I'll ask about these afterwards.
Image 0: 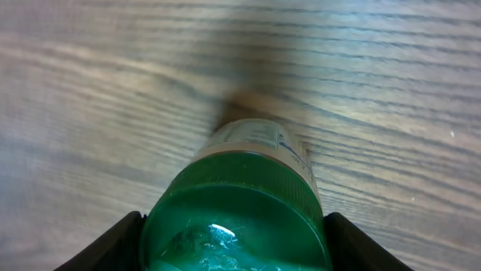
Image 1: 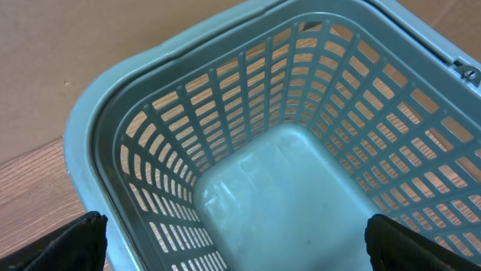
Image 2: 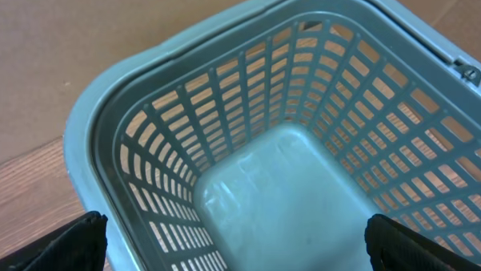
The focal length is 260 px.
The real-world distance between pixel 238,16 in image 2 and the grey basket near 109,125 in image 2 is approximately 0.144 m.
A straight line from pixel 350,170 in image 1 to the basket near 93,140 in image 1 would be 0.359 m long.
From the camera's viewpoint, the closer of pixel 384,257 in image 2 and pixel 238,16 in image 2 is pixel 384,257 in image 2.
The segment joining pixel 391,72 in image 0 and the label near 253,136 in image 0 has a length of 0.087 m.
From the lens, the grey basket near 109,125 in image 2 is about 0.205 m away.
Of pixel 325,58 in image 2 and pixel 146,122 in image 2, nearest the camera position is pixel 146,122 in image 2.
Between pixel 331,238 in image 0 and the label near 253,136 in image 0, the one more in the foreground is pixel 331,238 in image 0.
